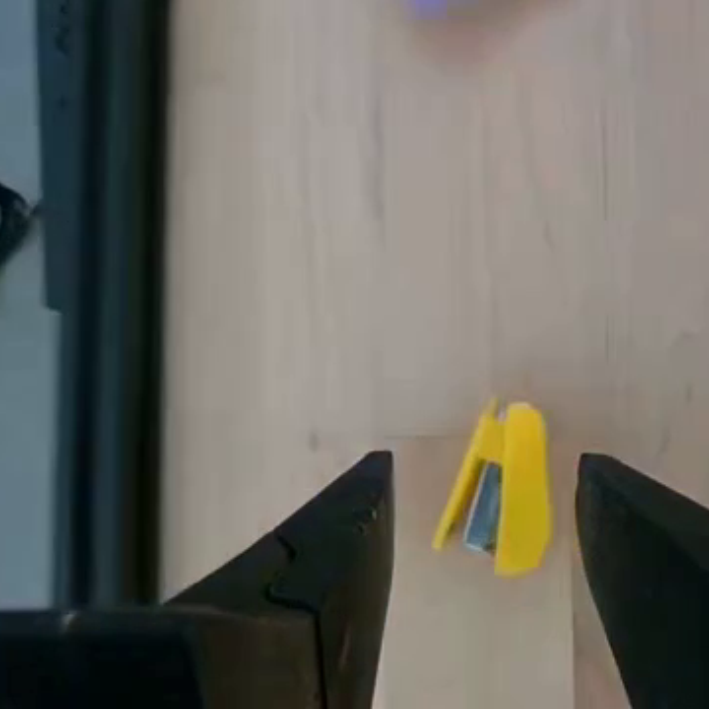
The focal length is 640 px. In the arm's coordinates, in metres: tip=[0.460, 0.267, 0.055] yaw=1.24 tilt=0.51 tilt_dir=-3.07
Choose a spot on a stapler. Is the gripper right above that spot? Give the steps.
Stapler: pixel (501, 479)
Where the gripper would land: (498, 465)
Offset right in the image ≈ 0.001 m
Offset up in the image ≈ -0.003 m
Image right, in the arm's axes = (cos(yaw), sin(yaw)) = (cos(1.24), sin(1.24)) = (0.325, 0.946)
Image up, in the arm's axes = (-sin(yaw), cos(yaw)) = (-0.946, 0.325)
Move = offset right · image right + offset up · image up = 0.001 · (0.325, 0.946) + (-0.003) · (-0.946, 0.325) = (0.003, 0.000) m
New position = tip + move = (0.460, 0.267) + (0.003, 0.000) = (0.463, 0.267) m
Distance to move = √(0.003² + 0.000²) = 0.003 m
Lined up (within 0.02 m)? 0.003 < 0.02, so yes
